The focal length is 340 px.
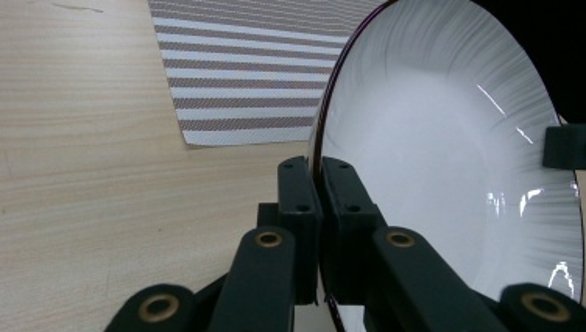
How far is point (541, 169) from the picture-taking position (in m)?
0.20

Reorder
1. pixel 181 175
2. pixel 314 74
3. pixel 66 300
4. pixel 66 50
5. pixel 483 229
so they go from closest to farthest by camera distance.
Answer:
pixel 66 300 < pixel 483 229 < pixel 181 175 < pixel 66 50 < pixel 314 74

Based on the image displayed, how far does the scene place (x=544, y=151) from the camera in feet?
0.65

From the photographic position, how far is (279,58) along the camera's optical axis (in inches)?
13.08

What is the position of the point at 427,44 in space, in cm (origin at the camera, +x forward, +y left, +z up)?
(17.7, -7.0, 6.3)

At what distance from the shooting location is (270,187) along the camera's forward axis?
9.25 inches

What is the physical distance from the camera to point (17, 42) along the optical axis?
230 millimetres

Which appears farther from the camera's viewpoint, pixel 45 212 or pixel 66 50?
pixel 66 50

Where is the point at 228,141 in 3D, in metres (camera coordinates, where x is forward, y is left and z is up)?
(0.245, 0.047, 0.018)

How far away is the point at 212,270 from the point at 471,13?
0.644 feet

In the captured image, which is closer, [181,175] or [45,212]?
[45,212]

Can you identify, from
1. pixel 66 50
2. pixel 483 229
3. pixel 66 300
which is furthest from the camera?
pixel 66 50

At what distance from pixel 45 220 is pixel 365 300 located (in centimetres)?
17.1

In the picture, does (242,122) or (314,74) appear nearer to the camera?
(242,122)

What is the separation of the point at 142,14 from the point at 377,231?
308mm

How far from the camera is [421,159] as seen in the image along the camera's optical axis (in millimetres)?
179

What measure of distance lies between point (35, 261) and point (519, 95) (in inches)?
10.71

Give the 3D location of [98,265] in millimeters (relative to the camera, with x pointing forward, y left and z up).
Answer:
(167, 97, -50)

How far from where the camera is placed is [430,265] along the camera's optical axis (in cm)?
6.2

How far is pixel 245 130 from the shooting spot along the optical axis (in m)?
0.26

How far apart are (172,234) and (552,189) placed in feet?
0.72

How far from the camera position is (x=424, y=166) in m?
0.18
